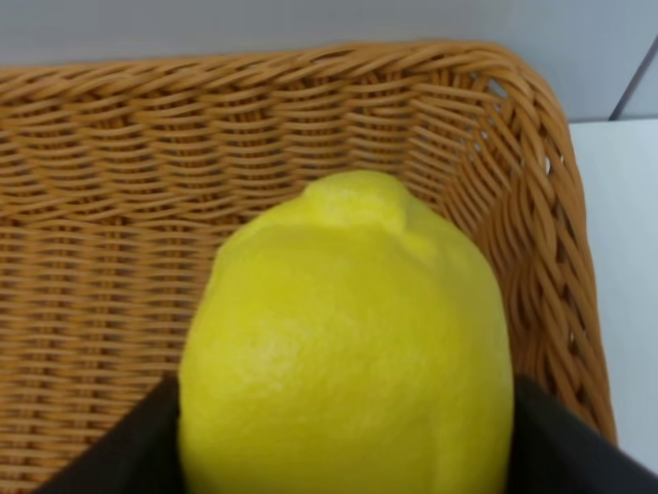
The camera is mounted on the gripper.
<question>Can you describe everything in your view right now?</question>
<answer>A large, bright yellow, rounded object with a small bump on top, resembling a lemon, fills the lower middle of the view, with dark gripper parts on either side of it. Behind it is a brown woven wicker basket with a braided rim. The basket sits on a pale surface, with a plain greyish background beyond it.</answer>
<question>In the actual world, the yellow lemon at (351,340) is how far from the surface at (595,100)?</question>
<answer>20.8 centimetres</answer>
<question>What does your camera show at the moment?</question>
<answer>It shows a yellow, lemon-like object close to the camera between dark gripper parts, in front of a brown wicker basket on a pale surface.</answer>
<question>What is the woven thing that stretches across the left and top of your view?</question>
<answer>A brown wicker basket</answer>
